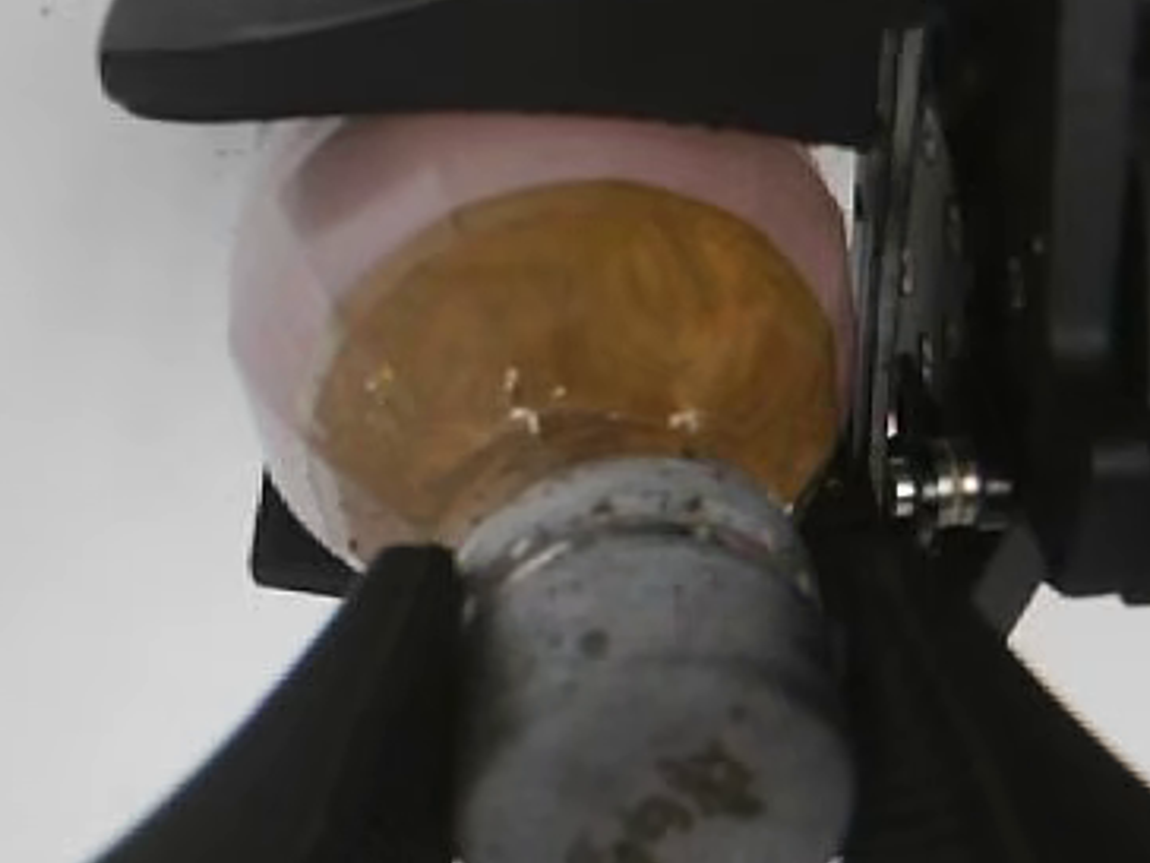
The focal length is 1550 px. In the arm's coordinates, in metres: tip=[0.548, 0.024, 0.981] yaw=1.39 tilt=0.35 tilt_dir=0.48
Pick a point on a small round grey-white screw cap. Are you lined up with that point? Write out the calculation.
Small round grey-white screw cap: at (642, 741)
Where the gripper would land: (659, 676)
Error right in the image ≈ -0.005 m
Error up in the image ≈ 0.012 m (as if seen from straight overhead; perspective puts the point's pixel below the landing spot)
Image right, in the arm's axes = (cos(yaw), sin(yaw)) = (cos(1.39), sin(1.39)) = (0.180, 0.984)
Image up, in the arm's axes = (-sin(yaw), cos(yaw)) = (-0.984, 0.180)
Move = error right × image right + error up × image up = -0.005 × (0.180, 0.984) + 0.012 × (-0.984, 0.180) = (-0.013, -0.003) m
New position = tip + move = (0.548, 0.024) + (-0.013, -0.003) = (0.535, 0.021) m
Distance to move = √((-0.013)² + (-0.003)²) = 0.013 m
Lined up (within 0.02 m)? 0.013 < 0.02, so yes
